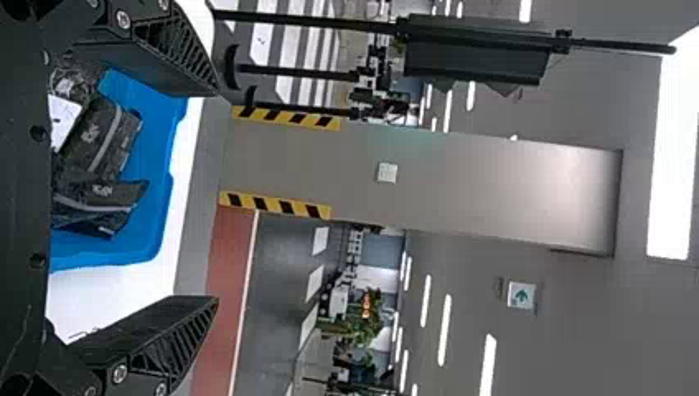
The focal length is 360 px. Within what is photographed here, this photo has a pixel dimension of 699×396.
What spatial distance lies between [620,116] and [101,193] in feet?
9.779

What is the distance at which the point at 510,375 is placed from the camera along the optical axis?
358.6 centimetres

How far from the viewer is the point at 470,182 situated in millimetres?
2397

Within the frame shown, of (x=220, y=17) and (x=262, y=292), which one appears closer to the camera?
(x=220, y=17)

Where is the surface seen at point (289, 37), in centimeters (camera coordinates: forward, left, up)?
(369.9, 63.1, 166.2)

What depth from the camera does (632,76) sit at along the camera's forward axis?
7.739 feet

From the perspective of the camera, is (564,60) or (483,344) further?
(483,344)

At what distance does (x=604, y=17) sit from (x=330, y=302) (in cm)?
794.0

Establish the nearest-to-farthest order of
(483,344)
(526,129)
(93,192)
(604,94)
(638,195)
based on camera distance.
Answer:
(93,192), (638,195), (604,94), (526,129), (483,344)

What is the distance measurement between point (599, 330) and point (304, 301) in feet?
17.093

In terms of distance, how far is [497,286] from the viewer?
4289mm

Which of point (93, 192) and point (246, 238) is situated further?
point (246, 238)

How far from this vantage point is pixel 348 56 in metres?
7.684

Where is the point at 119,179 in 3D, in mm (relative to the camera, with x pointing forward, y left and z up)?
(466, 303, 23)

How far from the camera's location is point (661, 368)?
1.827 metres

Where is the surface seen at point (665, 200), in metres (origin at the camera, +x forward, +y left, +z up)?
(1.923, -1.716, -0.021)

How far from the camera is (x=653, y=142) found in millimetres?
2080

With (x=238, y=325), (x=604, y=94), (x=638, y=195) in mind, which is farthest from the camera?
(x=238, y=325)

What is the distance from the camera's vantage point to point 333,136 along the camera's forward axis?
2.501 meters

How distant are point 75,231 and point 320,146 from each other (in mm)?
2100

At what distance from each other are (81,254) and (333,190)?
2096 mm

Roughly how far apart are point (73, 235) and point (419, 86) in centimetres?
1046.4

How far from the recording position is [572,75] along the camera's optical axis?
3.150 metres
